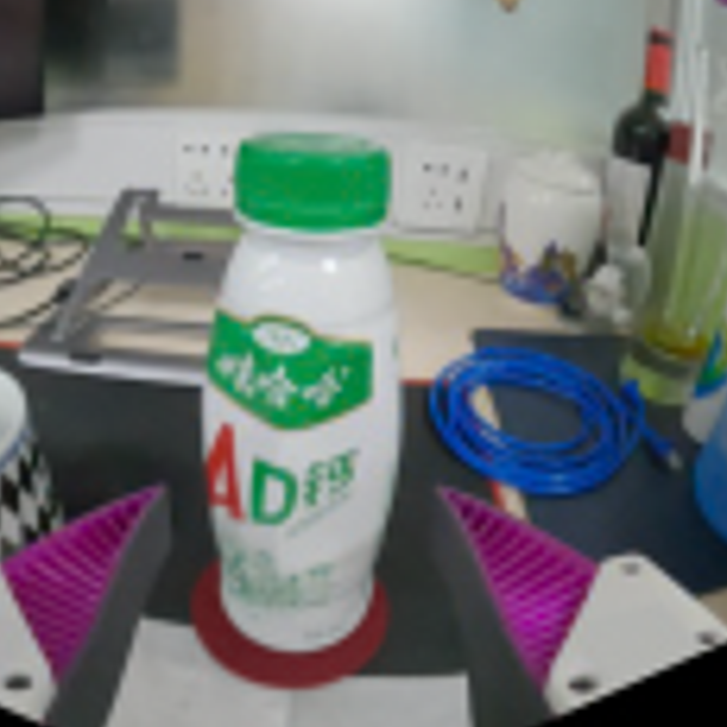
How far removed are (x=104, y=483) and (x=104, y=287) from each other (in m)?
0.313

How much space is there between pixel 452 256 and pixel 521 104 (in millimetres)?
267

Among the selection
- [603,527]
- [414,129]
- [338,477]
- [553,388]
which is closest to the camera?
[338,477]

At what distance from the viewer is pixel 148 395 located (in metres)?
0.489

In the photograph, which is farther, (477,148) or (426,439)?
(477,148)

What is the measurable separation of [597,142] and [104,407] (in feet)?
2.702

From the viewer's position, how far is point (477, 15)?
2.258 feet

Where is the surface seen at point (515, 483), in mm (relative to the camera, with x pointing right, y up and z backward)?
(125, -101, -436)

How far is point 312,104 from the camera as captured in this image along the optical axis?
743 millimetres

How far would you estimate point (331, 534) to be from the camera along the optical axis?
8.45 inches

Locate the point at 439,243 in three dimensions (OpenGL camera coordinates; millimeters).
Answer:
(119, 180, -828)

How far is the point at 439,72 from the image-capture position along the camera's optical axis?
2.403ft

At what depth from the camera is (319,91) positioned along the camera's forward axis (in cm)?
73.3

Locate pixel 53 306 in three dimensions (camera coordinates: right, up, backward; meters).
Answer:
(-0.369, 0.059, -0.586)

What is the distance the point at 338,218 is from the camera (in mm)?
164

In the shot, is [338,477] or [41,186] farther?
[41,186]

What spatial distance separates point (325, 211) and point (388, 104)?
0.681 m

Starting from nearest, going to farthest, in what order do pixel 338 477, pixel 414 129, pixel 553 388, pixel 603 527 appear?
pixel 338 477 → pixel 603 527 → pixel 553 388 → pixel 414 129

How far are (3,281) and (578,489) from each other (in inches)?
28.06

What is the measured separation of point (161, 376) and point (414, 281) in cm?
38.5

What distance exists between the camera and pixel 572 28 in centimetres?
70.4

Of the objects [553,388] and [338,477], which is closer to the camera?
[338,477]

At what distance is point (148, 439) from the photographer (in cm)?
44.8
